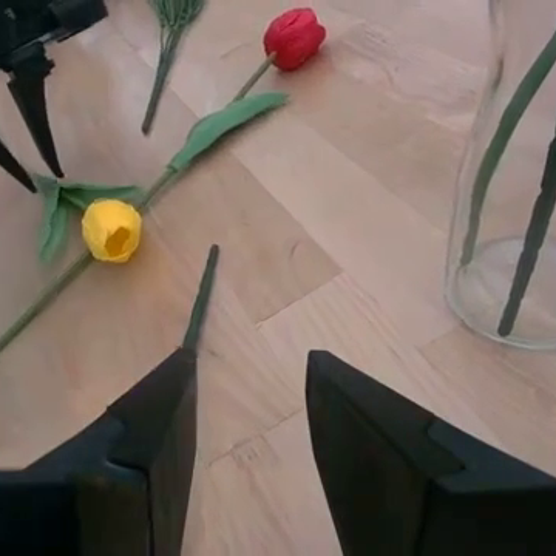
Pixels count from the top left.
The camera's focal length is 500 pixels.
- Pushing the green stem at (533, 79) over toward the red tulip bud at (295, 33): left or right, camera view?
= left
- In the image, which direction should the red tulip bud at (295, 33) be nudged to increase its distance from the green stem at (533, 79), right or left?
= left
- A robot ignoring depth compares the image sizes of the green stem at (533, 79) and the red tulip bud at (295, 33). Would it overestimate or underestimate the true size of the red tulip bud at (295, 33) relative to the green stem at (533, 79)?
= underestimate
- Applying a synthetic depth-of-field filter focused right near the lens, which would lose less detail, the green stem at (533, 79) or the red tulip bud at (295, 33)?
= the green stem
